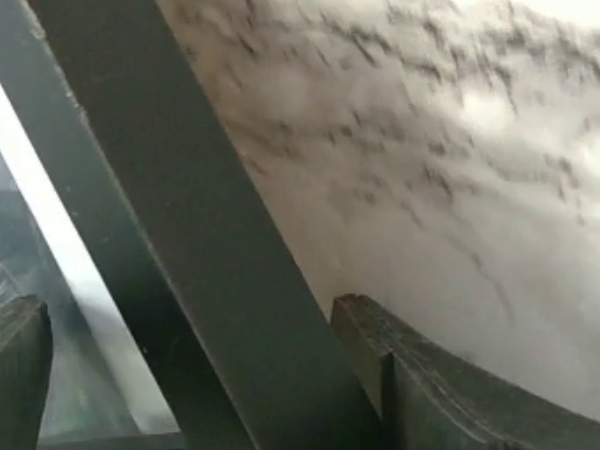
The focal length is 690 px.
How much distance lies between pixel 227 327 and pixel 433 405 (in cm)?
3.0

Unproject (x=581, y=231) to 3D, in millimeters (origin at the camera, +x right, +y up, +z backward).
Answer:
(45, -1, -118)

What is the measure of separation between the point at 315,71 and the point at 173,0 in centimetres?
4.1

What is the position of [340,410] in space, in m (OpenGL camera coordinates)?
(0.006, -0.027, -0.103)

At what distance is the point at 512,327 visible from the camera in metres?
0.132

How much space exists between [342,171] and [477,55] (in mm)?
37

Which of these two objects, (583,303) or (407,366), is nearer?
(407,366)

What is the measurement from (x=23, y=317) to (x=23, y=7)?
0.055 meters

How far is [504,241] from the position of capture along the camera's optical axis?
12.7cm

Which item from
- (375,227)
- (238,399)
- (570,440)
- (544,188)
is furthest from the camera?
(375,227)

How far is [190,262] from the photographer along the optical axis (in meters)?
0.098

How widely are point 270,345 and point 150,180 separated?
0.030 meters

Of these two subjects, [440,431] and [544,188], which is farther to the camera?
[544,188]

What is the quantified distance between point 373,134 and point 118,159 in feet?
0.182

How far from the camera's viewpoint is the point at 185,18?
0.504ft

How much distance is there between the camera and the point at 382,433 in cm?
10.3

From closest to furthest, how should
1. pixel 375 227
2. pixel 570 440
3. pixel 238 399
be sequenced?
pixel 570 440 < pixel 238 399 < pixel 375 227

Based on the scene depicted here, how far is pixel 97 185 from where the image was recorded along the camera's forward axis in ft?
0.328

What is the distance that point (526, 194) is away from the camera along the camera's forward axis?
121 millimetres

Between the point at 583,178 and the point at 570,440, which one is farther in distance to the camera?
the point at 583,178

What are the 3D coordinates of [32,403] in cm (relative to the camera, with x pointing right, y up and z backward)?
(-4.8, -3.2, -11.9)

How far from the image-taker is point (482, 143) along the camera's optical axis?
0.122 m

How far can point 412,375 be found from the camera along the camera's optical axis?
9.8 centimetres
